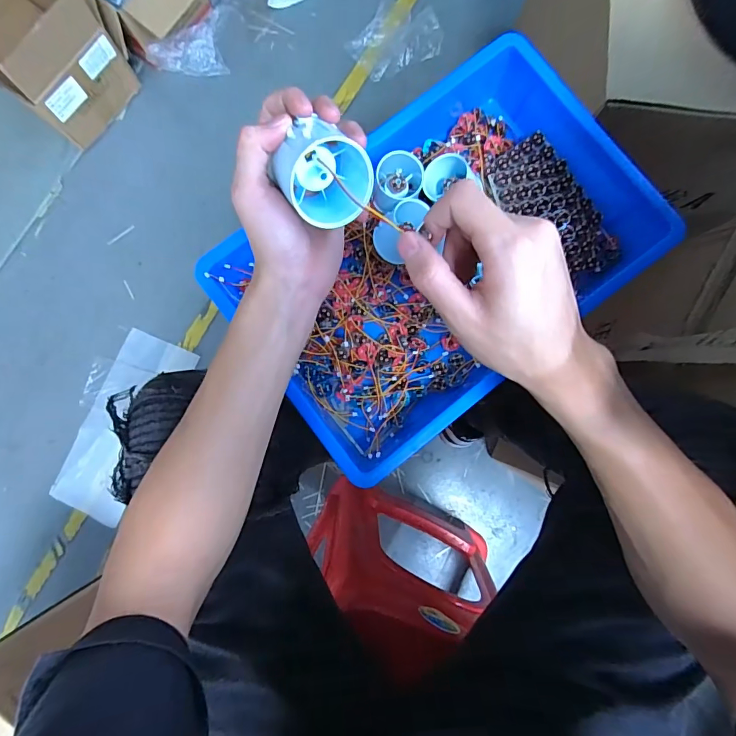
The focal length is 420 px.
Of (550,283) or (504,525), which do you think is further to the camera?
(504,525)

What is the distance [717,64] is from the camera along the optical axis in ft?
1.81

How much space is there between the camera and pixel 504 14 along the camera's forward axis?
0.96 m

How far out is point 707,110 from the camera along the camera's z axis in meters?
0.57

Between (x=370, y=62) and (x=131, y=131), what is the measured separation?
22.96 inches

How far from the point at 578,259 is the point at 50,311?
1084 mm

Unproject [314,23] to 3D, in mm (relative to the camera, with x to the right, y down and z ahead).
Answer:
(-130, -830, 1020)

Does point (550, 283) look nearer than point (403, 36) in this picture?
Yes

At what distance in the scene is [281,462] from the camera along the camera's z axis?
0.39m

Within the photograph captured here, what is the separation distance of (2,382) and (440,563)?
1.07m

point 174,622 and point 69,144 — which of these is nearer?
point 174,622

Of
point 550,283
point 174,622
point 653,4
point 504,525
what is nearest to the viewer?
point 550,283

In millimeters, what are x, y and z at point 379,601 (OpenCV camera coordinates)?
(14, 289, 523)

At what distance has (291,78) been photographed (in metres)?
1.01

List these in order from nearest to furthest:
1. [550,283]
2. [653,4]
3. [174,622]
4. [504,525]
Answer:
1. [550,283]
2. [174,622]
3. [653,4]
4. [504,525]

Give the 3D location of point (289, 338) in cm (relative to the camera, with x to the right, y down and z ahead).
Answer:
(-5.5, -2.1, 29.7)

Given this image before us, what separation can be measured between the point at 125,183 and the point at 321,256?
0.94m

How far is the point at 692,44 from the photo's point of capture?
559 millimetres

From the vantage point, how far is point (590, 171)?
0.48 m

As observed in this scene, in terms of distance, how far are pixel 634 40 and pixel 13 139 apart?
1.26 meters

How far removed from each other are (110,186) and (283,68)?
1.619ft

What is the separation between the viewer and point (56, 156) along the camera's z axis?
1000 mm

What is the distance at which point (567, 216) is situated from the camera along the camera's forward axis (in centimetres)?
47.5
